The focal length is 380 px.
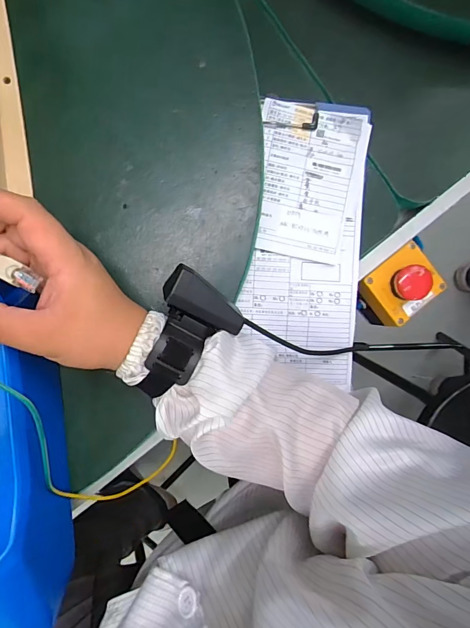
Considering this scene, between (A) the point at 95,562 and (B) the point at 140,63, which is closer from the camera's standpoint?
(B) the point at 140,63

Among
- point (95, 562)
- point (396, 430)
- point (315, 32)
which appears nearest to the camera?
point (396, 430)

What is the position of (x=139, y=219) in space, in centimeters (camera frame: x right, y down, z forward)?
(-8.6, -8.5, 33.9)

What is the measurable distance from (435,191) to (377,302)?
0.136 meters

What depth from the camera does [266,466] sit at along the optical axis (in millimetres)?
304

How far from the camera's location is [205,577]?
30.3 centimetres

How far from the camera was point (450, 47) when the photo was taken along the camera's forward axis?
0.391m

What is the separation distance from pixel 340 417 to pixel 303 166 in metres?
0.252

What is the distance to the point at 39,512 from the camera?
28.7 centimetres

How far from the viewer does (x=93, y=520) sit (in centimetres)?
65.6

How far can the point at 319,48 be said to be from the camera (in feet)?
1.458

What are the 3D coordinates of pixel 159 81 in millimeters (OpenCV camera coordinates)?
(-67, -206, 335)

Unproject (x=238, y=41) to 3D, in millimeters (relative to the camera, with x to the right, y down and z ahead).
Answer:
(3, -244, 339)

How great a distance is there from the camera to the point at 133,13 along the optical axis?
1.085ft

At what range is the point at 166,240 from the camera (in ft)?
1.120

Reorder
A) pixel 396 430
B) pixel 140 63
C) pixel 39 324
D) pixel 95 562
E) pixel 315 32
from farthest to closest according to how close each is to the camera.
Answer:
pixel 95 562 > pixel 315 32 > pixel 140 63 > pixel 396 430 > pixel 39 324

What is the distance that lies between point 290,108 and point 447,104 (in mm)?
179

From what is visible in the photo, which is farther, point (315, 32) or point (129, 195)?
point (315, 32)

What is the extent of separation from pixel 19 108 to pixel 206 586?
0.423 meters

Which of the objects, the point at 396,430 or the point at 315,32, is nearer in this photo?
the point at 396,430

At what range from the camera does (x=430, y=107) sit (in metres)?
0.416

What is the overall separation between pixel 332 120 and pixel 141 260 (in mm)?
241

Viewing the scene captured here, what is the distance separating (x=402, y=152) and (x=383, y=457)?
34.0 centimetres
